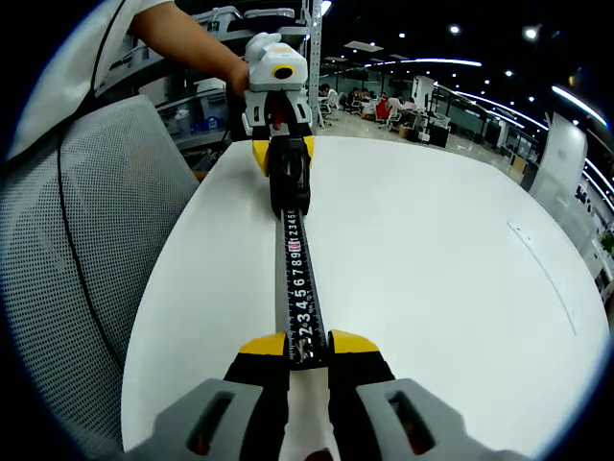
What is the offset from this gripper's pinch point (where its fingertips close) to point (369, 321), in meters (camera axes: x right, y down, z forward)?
(0.042, 0.004, 0.019)

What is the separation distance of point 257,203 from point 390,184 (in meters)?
0.224

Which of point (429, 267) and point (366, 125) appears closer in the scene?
point (429, 267)

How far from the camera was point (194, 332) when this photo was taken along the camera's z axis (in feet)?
0.418

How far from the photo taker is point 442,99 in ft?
12.703

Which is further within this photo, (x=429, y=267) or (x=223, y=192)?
(x=223, y=192)

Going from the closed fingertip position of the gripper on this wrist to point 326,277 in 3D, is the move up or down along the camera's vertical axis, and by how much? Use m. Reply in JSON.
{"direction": "up", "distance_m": 0.027}

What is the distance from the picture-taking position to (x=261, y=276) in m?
0.175

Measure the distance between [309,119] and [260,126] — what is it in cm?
7.1

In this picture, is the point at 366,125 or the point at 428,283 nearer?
the point at 428,283

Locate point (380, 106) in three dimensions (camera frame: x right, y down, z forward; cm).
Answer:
(178.1, -336.3, 418.3)

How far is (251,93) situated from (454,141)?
600.8 cm

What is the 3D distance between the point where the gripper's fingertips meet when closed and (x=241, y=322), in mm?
59

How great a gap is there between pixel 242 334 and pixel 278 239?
0.107 metres

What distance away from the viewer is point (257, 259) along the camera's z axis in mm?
189

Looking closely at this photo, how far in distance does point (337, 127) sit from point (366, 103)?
1.682 metres

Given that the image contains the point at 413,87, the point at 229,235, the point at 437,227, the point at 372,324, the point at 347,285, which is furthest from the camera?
the point at 413,87

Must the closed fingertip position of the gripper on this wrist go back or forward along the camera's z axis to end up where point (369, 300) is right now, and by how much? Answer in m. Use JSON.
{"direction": "forward", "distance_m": 0.034}

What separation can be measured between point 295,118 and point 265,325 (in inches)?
10.07

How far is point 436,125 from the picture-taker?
3.697 meters

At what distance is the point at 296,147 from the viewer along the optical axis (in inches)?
8.17

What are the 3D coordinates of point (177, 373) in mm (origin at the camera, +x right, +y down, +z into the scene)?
(-98, 99, 100)

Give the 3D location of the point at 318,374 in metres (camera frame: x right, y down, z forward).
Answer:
(0.006, 0.091, 0.113)

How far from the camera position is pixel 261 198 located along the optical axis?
0.274 m

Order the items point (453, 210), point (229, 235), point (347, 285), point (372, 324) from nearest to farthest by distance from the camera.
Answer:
point (372, 324) → point (347, 285) → point (229, 235) → point (453, 210)

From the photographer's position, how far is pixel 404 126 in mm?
3856

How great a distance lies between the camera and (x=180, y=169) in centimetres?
27.4
